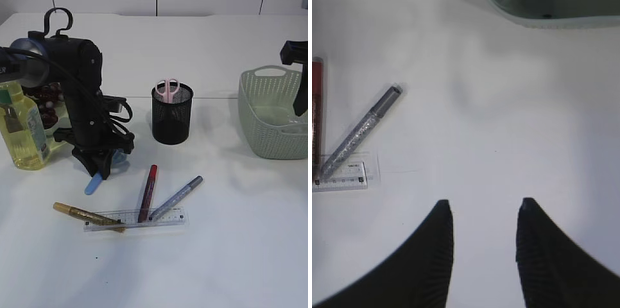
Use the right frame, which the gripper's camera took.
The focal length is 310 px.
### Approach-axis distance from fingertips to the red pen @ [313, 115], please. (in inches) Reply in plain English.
The axial distance from the jaws to the red pen @ [313, 115] is 8.4 inches.

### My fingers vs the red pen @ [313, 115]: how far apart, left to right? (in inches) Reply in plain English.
In the left-right direction, the red pen @ [313, 115] is displaced from the claw by 6.7 inches to the left.

